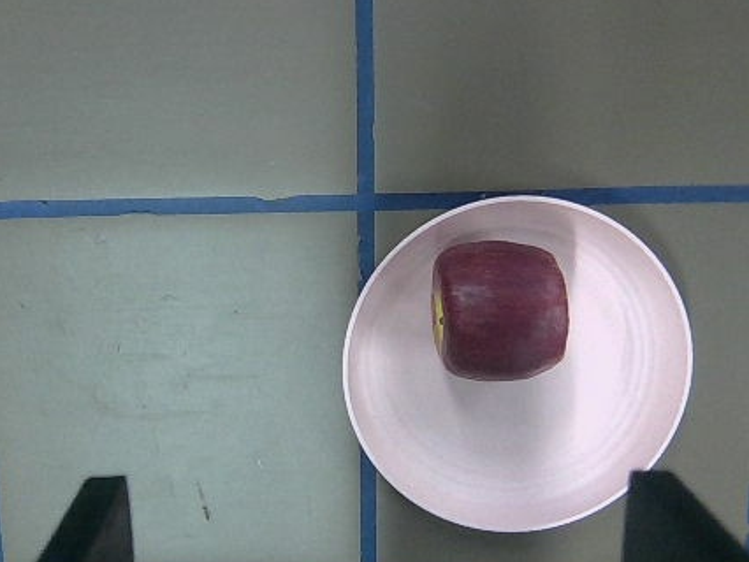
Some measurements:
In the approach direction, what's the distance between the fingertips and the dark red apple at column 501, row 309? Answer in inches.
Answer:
10.0 in
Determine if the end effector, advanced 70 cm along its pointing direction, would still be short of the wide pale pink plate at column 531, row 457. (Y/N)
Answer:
N
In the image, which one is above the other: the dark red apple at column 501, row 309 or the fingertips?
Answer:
The dark red apple at column 501, row 309
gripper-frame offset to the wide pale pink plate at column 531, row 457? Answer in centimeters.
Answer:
Right: 11.3 cm, down: 13.0 cm and forward: 32.7 cm
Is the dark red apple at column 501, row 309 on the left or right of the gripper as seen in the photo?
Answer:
Right
